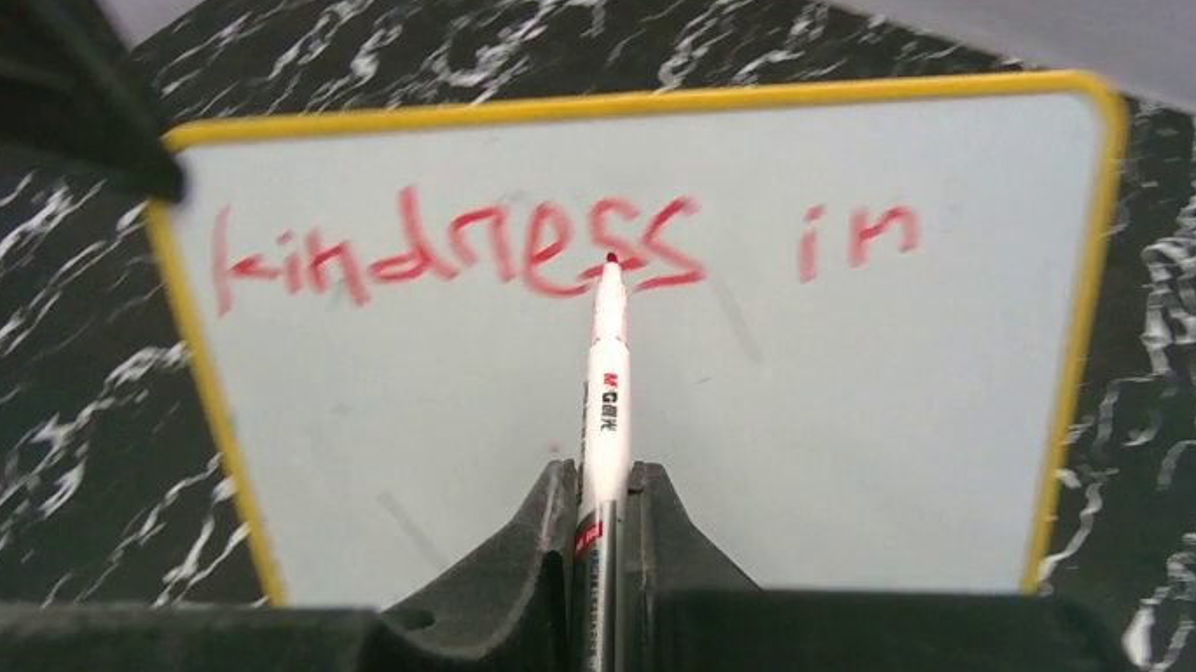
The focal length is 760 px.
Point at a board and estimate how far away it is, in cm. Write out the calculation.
Position in the image: (854, 226)
Opposite edges: (194, 367), (1087, 329)
Span in the image = √((1087 - 194)² + (367 - 329)²) = 894 px
Real span ≈ 29.7 cm
Depth = focal length × real span / span in the image = 760 × 29.7 / 894 = 25.2 cm
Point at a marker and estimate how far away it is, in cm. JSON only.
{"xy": [601, 412], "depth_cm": 15.0}
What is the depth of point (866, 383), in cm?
25.7
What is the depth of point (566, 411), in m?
0.258
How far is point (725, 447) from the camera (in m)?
0.266
